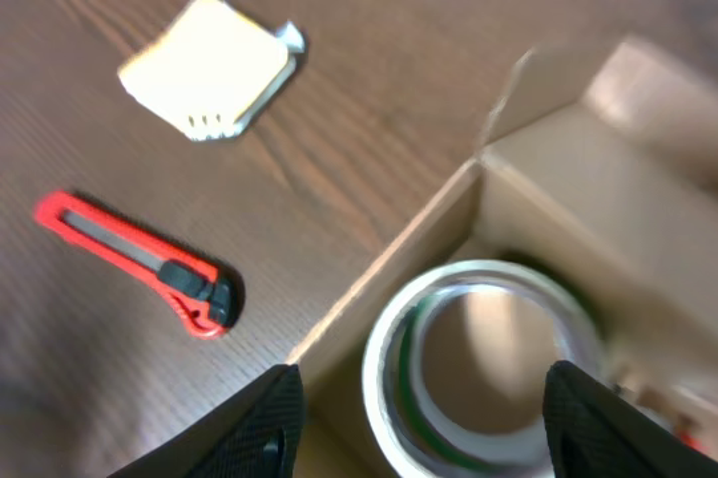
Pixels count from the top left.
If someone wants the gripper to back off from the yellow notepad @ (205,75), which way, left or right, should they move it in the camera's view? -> Right
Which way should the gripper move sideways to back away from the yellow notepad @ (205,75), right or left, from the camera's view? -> Right
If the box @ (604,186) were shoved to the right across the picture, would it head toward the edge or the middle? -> The edge
